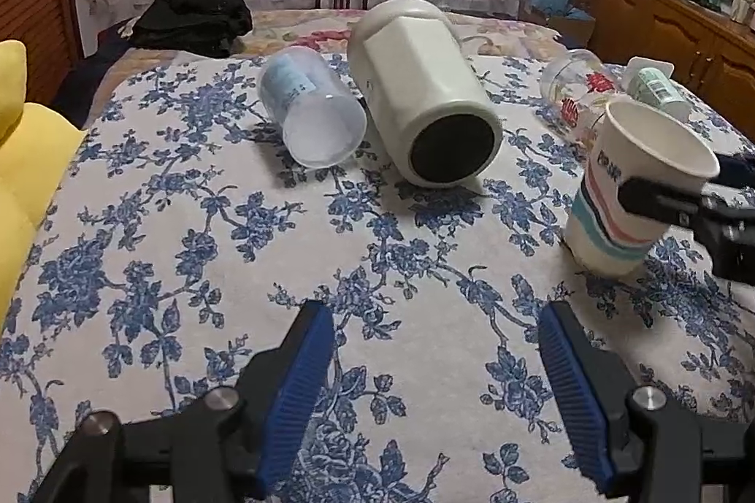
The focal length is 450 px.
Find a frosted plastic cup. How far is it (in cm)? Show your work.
Pixel: (312, 112)
Endpoints: (276, 127), (345, 85)
Span in the image = sqrt((345 - 276)^2 + (127 - 85)^2) = 81 px
True span: about 5.0 cm
Distance = focal length * true span / span in the image = 450 * 5.0 / 81 = 27.8 cm
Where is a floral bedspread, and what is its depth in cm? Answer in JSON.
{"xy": [225, 266], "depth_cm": 21.3}
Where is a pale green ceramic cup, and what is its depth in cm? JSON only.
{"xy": [422, 98], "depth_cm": 25.0}
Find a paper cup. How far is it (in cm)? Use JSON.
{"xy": [605, 210], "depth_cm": 22.5}
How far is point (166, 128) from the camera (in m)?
0.298
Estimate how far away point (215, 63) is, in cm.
39.2
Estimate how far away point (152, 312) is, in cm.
18.2
